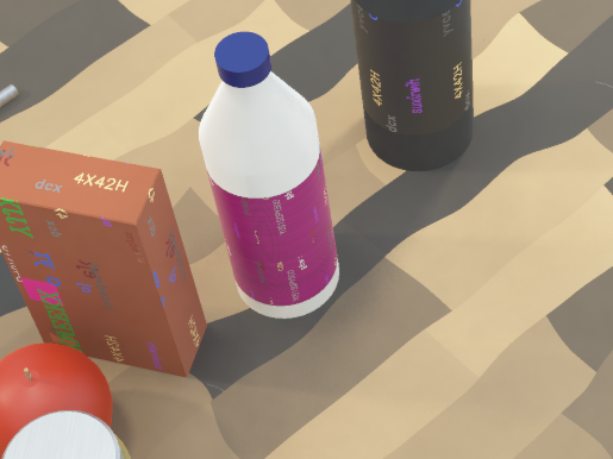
The z-distance from the camera to the box seen at (95, 255) is 88.5 cm.
Between the surface at (201, 56) and the surface at (191, 451), the one more in the foreground is the surface at (191, 451).
The 3D distance between the surface at (191, 451) and the bottle seen at (268, 183) comes to 18.3 cm.
When the bottle seen at (268, 183) and the surface at (432, 123) are compared by camera distance, the farther is the surface at (432, 123).
The z-distance from the camera to the surface at (23, 262) is 91.8 cm.
The surface at (79, 420) is at a depth of 83.5 cm.
